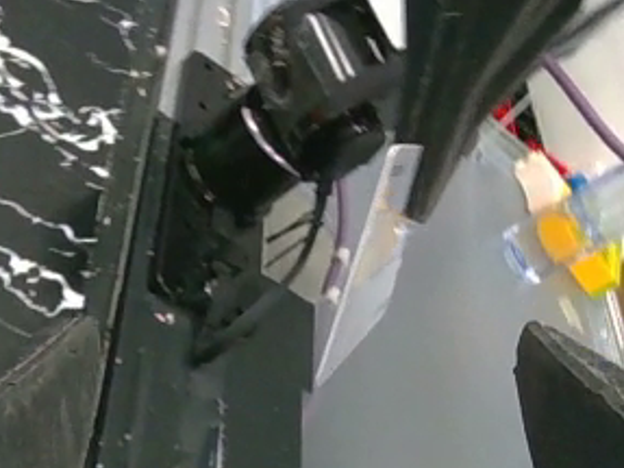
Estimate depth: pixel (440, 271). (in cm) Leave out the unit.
66.9
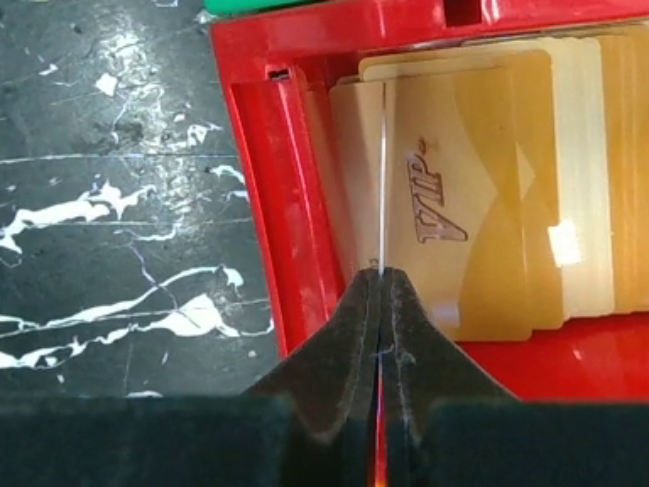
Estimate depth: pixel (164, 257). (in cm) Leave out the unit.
22.2
